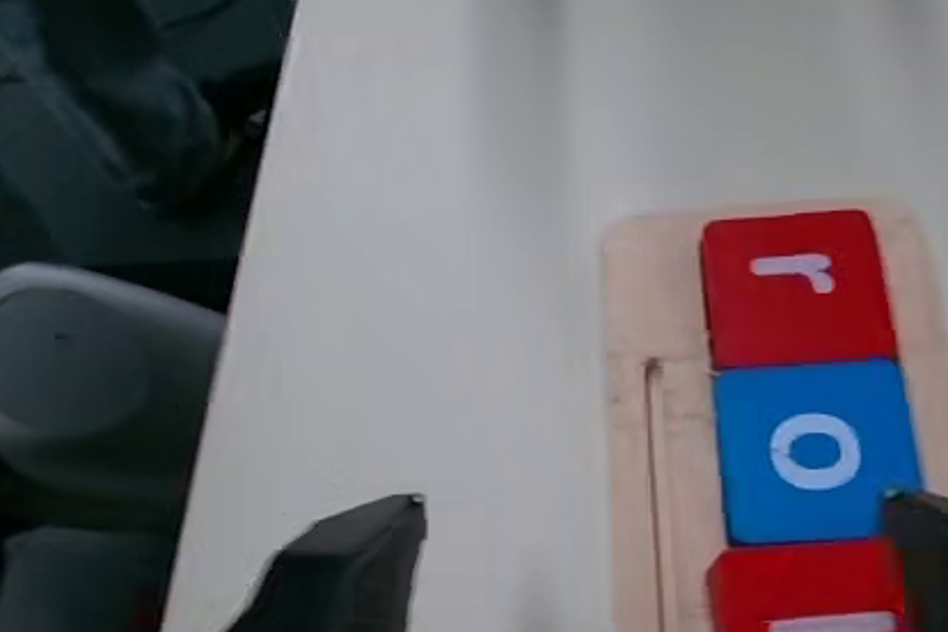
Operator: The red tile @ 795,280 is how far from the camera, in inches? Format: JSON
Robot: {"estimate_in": 6.2}
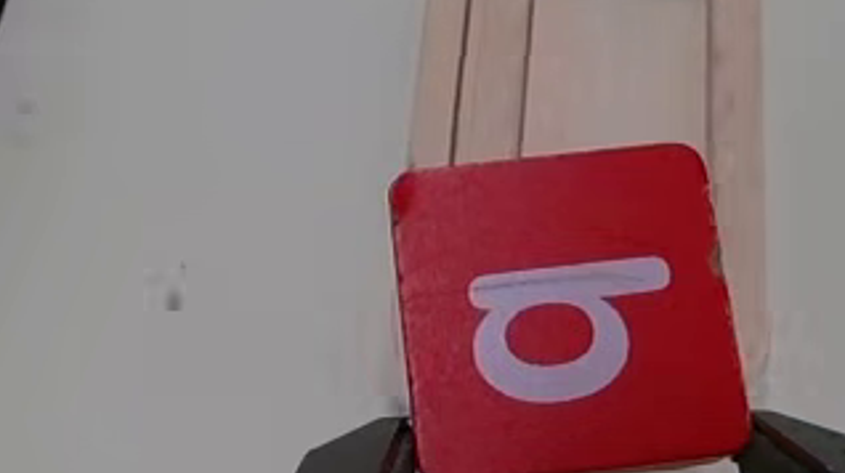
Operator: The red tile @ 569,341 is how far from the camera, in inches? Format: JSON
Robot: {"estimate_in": 3.9}
